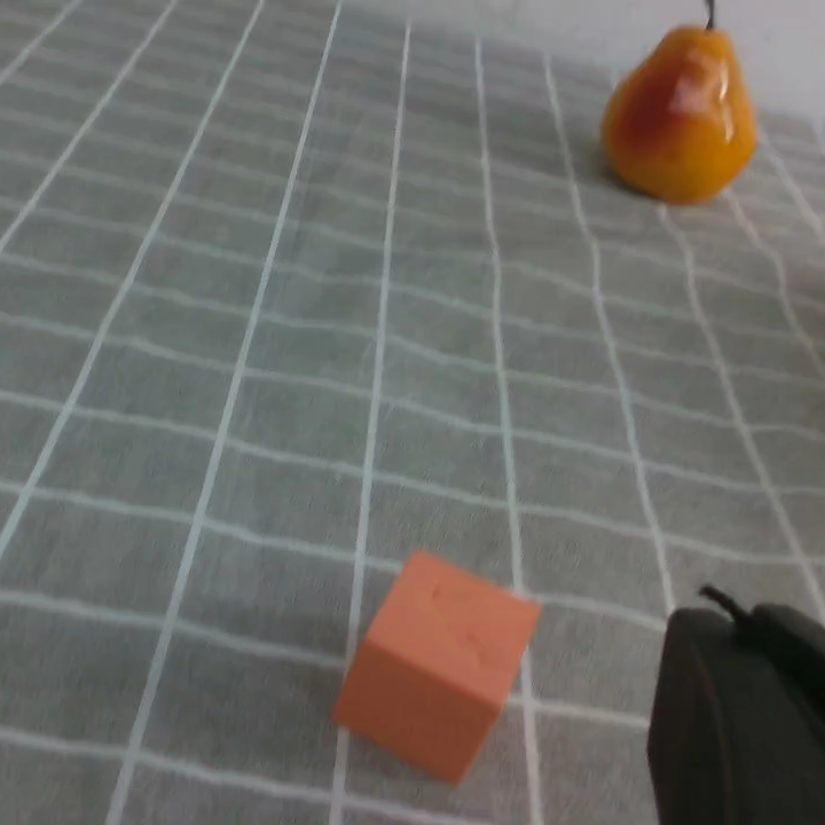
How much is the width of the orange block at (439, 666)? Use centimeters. ~4 cm
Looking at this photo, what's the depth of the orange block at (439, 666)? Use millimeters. ~241 mm
